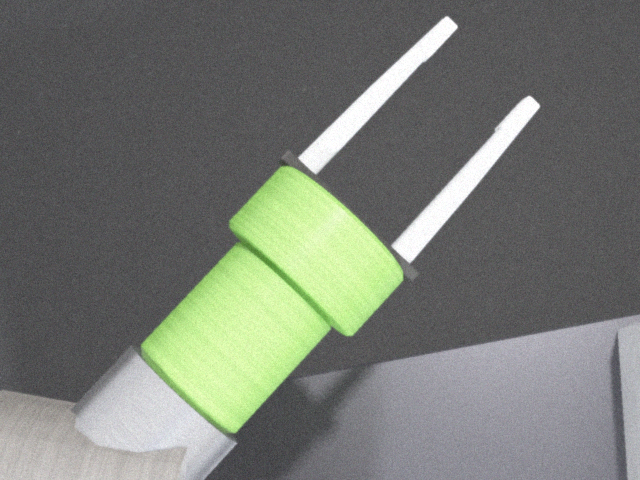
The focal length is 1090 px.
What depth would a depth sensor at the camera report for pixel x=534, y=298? Approximately 146.7 cm.
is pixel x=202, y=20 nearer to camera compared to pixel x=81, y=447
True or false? false
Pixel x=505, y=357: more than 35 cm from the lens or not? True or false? true
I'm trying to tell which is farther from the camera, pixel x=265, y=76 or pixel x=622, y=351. My answer is pixel x=265, y=76.
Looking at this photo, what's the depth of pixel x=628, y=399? Around 73.7 cm.
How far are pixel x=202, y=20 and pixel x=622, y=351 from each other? approx 96.4 cm
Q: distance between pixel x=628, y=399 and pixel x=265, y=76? I get 90.9 cm.
